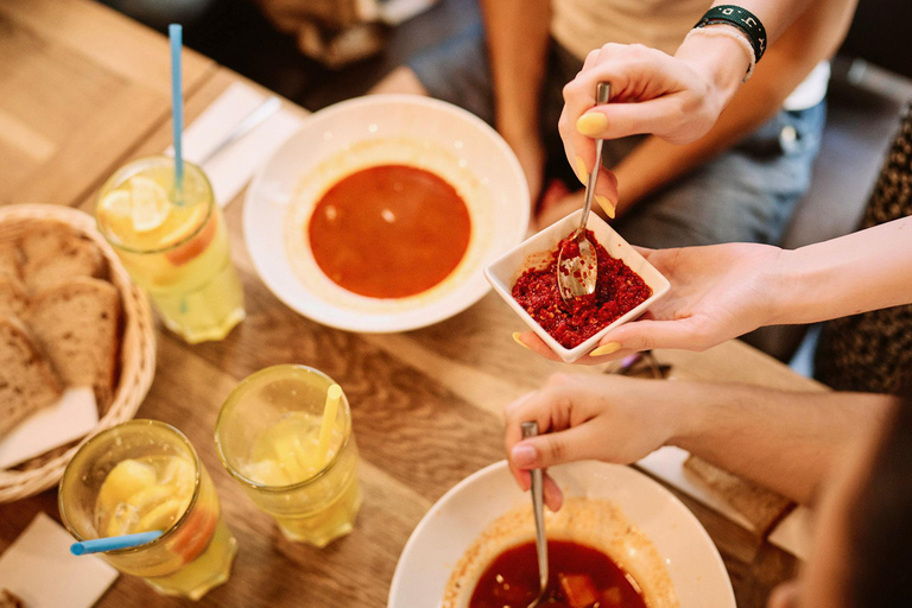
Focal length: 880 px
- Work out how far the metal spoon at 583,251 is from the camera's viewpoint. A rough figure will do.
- The depth is 55 cm.
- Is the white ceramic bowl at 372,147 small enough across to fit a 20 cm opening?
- nope
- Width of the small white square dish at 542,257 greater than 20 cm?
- nope
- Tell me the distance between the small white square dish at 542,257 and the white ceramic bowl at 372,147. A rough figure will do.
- Just about 29 cm.
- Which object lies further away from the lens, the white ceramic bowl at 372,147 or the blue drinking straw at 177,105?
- the white ceramic bowl
